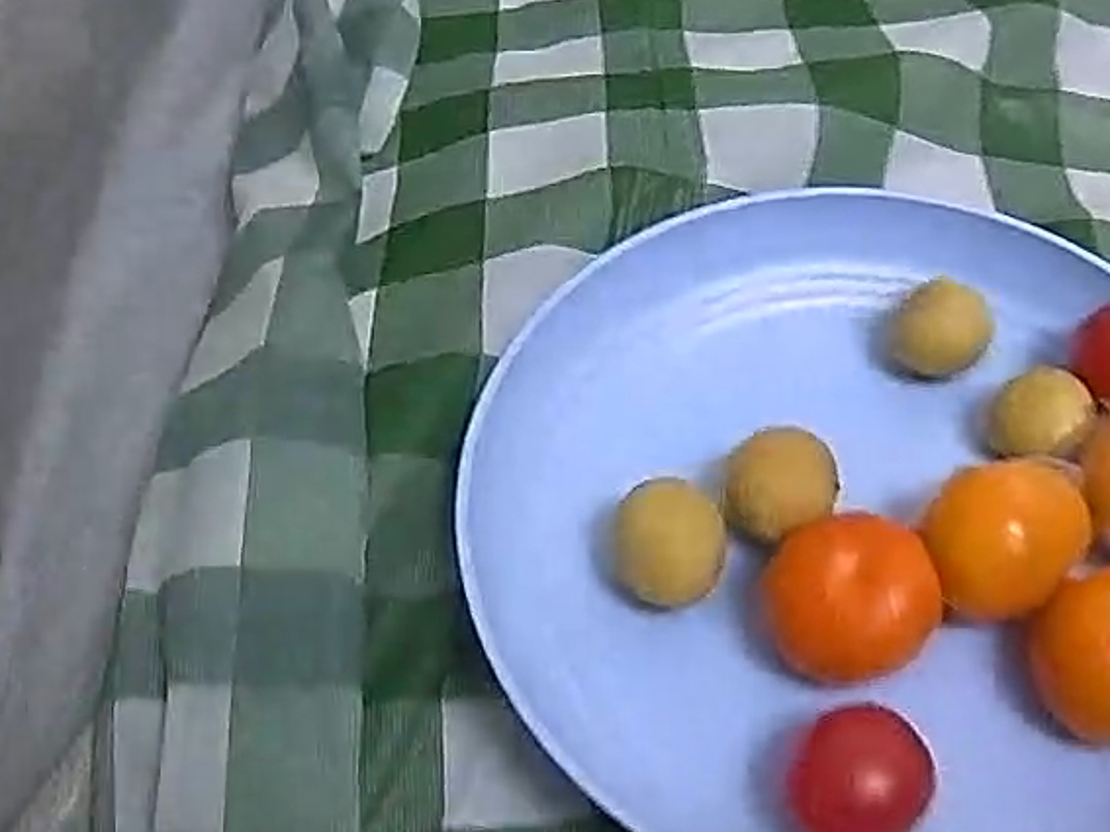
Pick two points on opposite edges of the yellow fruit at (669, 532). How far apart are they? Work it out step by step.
Real size ≈ 2.9 cm
Opposite edges: (669, 478), (669, 607)
Apparent size = 607 − 478 = 129 px
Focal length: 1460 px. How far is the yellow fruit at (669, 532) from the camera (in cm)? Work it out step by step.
Depth = focal length × real size ÷ apparent size = 1460 × 2.9 ÷ 129 = 32.8 cm
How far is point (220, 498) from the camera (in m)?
0.315
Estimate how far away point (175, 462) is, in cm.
33.1
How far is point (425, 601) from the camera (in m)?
0.321
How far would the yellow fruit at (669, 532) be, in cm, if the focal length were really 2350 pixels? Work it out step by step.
Depth = focal length × real size ÷ apparent size = 2350 × 2.9 ÷ 129 = 52.8 cm
